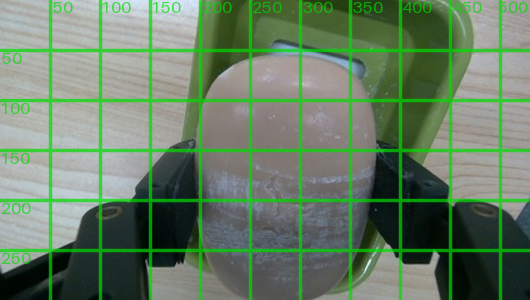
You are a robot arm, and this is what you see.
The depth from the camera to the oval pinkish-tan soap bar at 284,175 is 0.072 m.
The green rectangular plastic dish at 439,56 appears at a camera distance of 0.094 m.
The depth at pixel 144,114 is 0.136 m.
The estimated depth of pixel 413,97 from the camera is 0.107 m.
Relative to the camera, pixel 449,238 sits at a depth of 0.066 m.
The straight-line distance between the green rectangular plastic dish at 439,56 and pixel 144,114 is 0.129 m.
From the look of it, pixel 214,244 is 0.083 m from the camera.
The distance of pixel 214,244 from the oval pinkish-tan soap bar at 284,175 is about 0.032 m.
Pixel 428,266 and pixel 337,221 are 0.122 m apart.
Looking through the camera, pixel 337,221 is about 0.078 m away.
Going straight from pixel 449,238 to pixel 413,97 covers 0.060 m.
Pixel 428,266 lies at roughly 0.160 m from the camera.
